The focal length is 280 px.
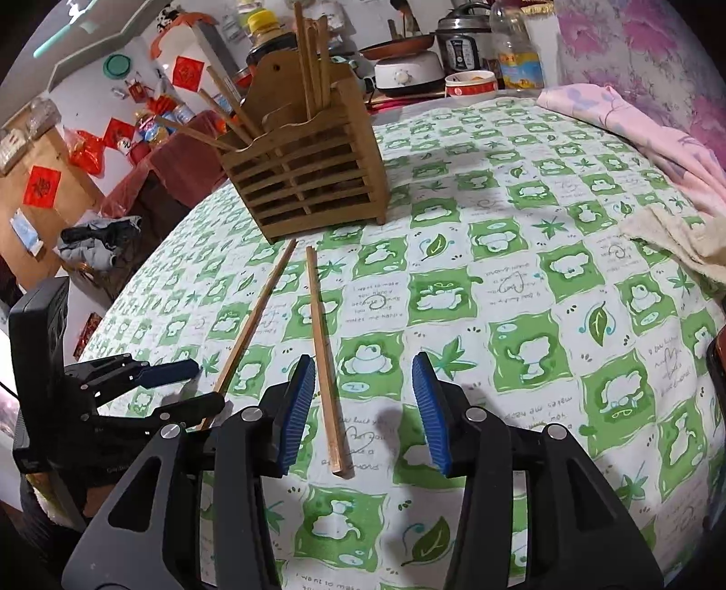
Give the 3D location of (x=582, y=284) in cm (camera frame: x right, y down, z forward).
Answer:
(13.8, -0.4, 13.6)

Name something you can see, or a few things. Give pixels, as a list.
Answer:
- pink cloth (635, 132)
- beige rag (681, 236)

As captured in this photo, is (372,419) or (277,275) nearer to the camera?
(372,419)

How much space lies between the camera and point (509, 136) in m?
0.308

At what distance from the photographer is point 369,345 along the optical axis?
169 millimetres

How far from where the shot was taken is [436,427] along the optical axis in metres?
0.077

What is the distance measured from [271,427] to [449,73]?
947 millimetres

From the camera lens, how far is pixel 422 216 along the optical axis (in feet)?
0.787

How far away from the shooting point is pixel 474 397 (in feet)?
0.407

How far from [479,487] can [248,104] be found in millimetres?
345

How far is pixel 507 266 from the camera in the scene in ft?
0.556

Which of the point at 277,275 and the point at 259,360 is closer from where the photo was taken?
the point at 259,360

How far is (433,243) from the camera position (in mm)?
209

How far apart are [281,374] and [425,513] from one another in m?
0.124

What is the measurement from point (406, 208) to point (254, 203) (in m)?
0.156

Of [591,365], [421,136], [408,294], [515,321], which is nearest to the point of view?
[591,365]

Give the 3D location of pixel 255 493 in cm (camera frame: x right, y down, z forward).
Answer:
(-2.5, 4.7, 4.9)

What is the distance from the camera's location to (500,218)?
20.2 centimetres
